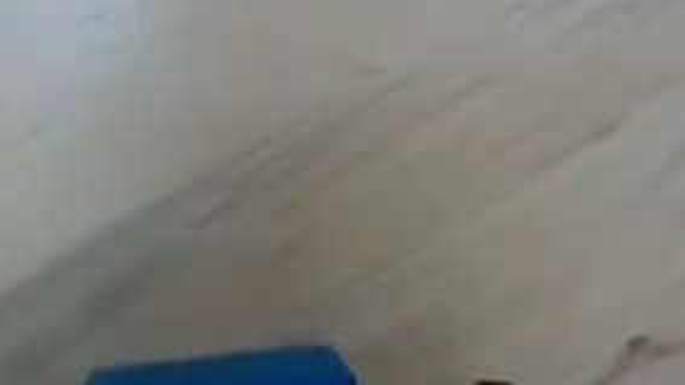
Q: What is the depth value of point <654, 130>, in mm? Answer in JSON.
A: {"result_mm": 117}
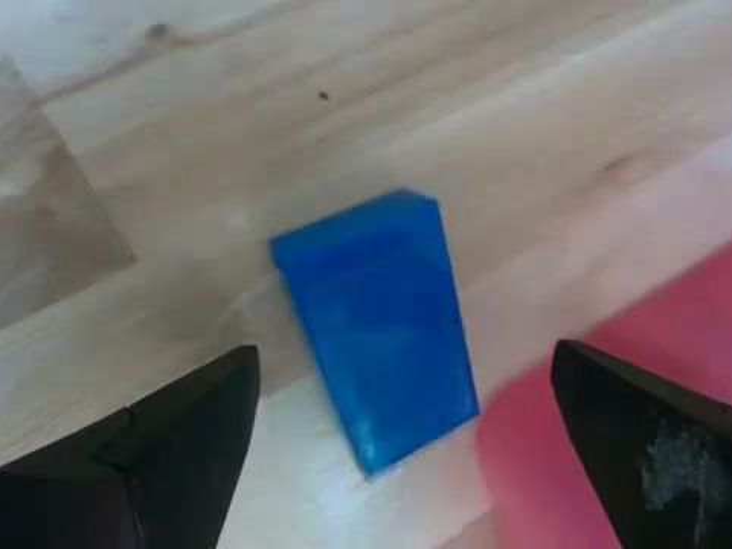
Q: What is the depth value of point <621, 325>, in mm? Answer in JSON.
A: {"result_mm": 154}
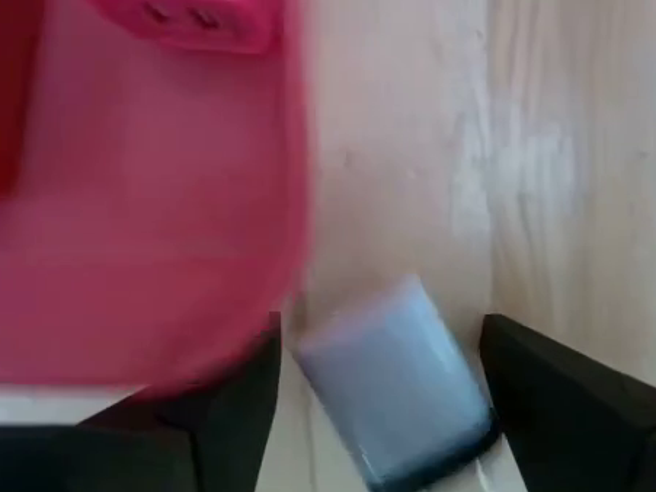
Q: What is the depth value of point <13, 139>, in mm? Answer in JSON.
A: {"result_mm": 114}
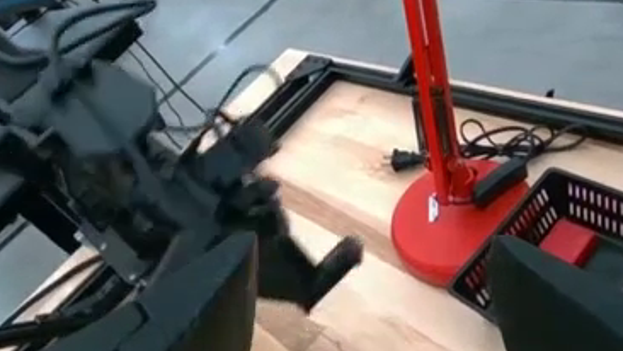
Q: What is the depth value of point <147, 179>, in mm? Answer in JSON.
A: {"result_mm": 393}
